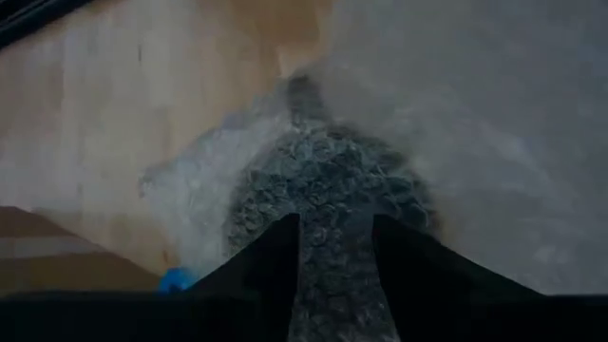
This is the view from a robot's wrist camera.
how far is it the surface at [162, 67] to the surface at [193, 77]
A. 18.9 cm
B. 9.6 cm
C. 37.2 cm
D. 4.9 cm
D
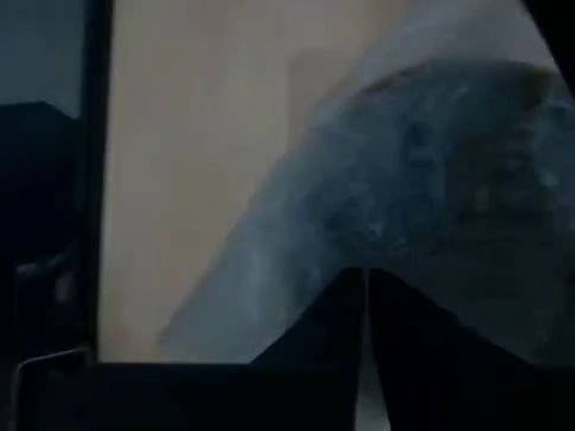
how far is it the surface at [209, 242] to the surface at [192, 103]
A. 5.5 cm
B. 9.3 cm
B
